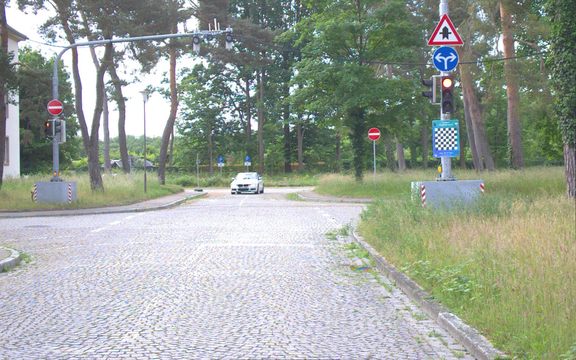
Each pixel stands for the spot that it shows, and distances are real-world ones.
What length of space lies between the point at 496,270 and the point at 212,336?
10.7ft

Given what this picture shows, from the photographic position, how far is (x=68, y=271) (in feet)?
52.7

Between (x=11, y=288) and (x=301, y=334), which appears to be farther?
(x=11, y=288)

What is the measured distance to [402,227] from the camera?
19483 mm

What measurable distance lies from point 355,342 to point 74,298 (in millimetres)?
4377

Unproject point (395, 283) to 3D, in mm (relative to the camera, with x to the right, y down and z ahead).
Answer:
(1543, 1503, 14465)

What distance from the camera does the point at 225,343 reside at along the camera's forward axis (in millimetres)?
8981

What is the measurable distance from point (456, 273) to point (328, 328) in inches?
104

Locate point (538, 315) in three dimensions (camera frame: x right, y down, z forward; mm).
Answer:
(2103, 1155, 8568)

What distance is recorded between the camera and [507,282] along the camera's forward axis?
33.8ft

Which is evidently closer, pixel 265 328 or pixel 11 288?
pixel 265 328

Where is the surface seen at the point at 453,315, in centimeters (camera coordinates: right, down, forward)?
(174, 143, 1065)

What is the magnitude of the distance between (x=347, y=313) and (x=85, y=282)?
4.51m

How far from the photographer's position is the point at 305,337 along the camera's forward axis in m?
9.39

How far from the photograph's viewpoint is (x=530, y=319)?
8518 mm

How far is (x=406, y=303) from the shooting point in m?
12.3

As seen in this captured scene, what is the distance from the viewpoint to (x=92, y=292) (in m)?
12.7

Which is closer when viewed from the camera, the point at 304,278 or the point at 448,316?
the point at 448,316

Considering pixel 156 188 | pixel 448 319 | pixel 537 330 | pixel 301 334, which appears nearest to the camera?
pixel 537 330

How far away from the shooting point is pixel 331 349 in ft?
28.9

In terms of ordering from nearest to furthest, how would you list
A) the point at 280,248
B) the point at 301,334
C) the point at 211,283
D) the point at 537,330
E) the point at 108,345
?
the point at 537,330
the point at 108,345
the point at 301,334
the point at 211,283
the point at 280,248

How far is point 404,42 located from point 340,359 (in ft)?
157

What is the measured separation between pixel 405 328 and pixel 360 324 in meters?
0.45
